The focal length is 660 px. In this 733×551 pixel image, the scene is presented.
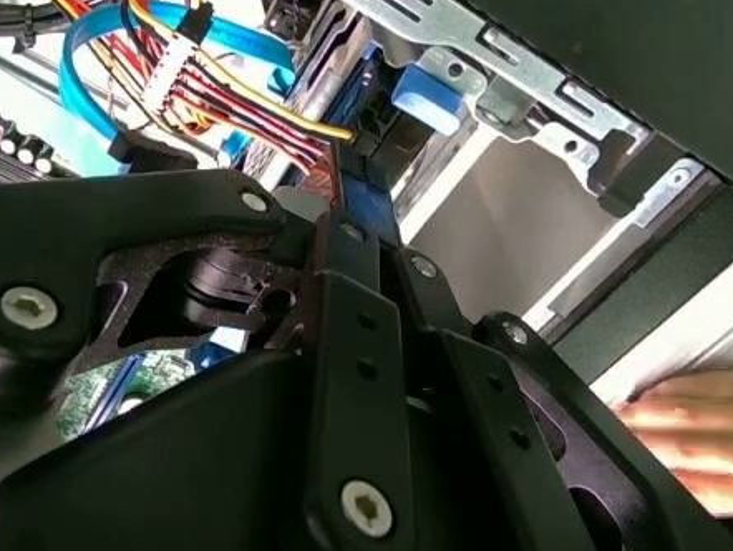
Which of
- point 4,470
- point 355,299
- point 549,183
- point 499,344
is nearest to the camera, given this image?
point 4,470

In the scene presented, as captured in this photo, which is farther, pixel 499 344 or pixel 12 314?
pixel 499 344

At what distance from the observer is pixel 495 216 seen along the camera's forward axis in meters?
0.267

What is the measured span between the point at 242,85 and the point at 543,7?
65mm

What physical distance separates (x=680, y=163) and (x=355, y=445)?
0.122 meters

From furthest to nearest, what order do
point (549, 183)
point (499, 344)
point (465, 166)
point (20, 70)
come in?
point (20, 70) > point (549, 183) > point (465, 166) > point (499, 344)

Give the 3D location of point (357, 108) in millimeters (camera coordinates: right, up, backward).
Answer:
(-2, 41, -161)

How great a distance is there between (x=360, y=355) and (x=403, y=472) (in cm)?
1.8

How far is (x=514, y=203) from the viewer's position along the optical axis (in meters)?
0.255

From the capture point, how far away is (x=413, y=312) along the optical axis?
0.117m

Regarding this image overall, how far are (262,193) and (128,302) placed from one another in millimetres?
33

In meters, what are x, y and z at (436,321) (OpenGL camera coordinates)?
(0.012, -0.008, -0.116)

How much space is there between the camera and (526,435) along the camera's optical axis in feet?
0.299

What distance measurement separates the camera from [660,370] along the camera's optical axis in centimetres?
43.2

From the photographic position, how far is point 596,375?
7.35 inches

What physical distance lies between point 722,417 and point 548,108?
1.043ft

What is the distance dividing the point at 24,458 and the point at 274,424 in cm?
2.8

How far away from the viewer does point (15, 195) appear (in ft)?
0.263

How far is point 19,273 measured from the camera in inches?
2.78

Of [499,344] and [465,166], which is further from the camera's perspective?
[465,166]

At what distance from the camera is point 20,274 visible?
0.232 feet

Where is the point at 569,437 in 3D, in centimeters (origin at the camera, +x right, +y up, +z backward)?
(3.3, -2.6, -11.2)

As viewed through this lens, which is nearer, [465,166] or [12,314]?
[12,314]
